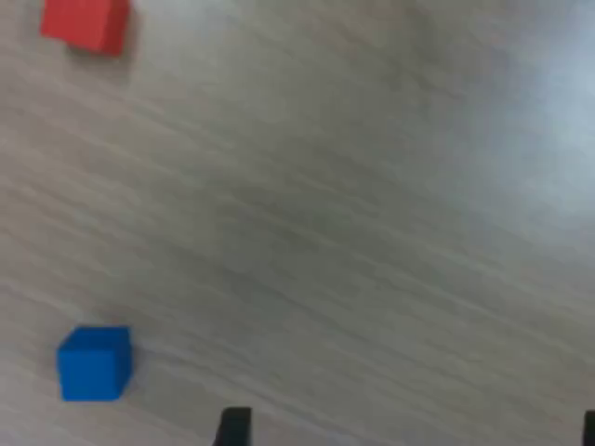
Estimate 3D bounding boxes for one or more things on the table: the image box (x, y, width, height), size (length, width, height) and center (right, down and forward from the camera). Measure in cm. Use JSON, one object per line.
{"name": "blue cube", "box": [57, 326, 75, 75], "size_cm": [2.7, 2.7, 2.6], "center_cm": [-9.3, 6.4, 26.7]}

